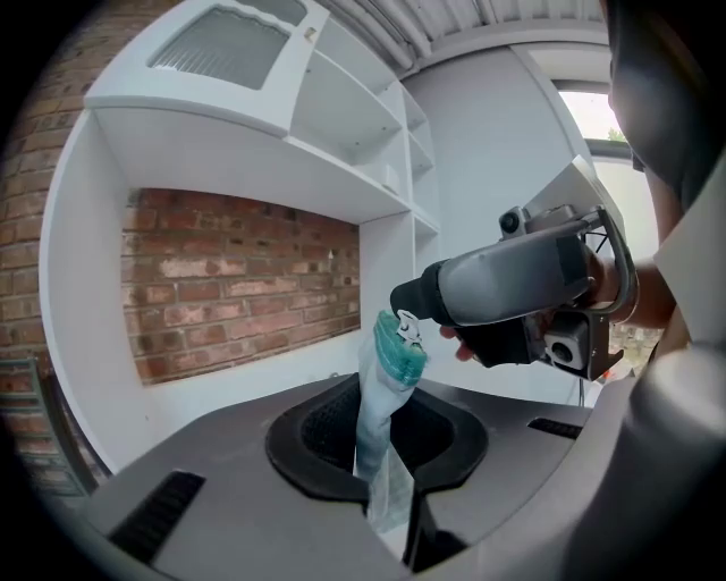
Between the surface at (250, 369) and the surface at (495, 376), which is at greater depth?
the surface at (495, 376)
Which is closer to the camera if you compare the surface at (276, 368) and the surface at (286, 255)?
the surface at (276, 368)
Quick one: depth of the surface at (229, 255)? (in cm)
39.3 cm
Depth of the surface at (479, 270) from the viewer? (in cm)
5.8 cm
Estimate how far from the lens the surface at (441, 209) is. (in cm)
71.9 cm
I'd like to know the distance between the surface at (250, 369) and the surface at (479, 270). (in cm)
50.7 cm
